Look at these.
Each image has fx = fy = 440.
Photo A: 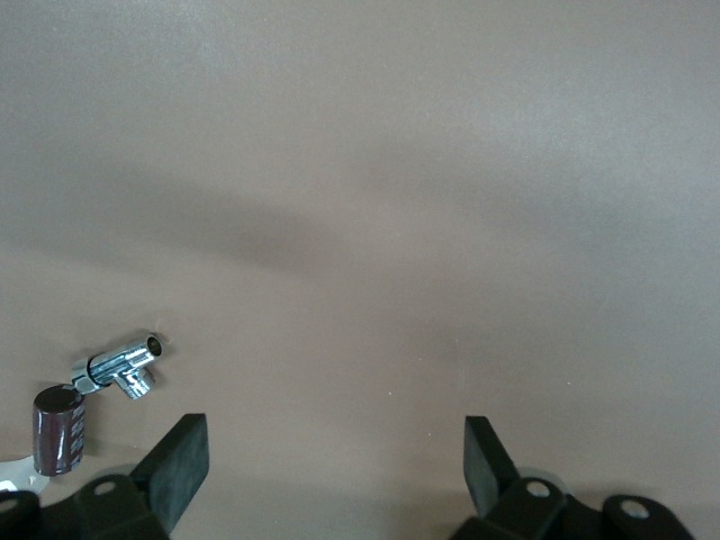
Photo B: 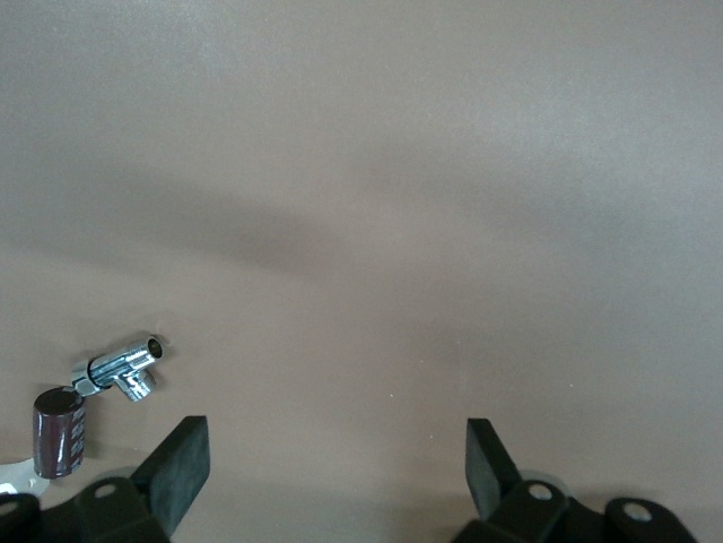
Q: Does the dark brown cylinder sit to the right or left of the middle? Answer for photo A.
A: Left.
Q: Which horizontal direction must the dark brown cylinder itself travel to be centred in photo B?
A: Right.
